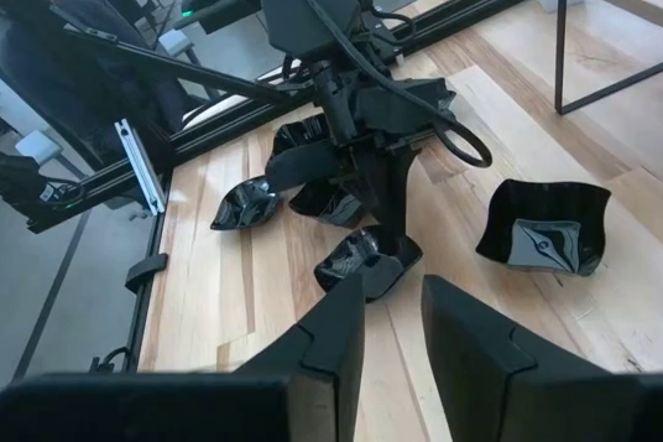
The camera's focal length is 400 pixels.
Question: How far away from the fingertips is the glossy black plate at column 546, row 223? No need to be exact.
Answer: 29 centimeters

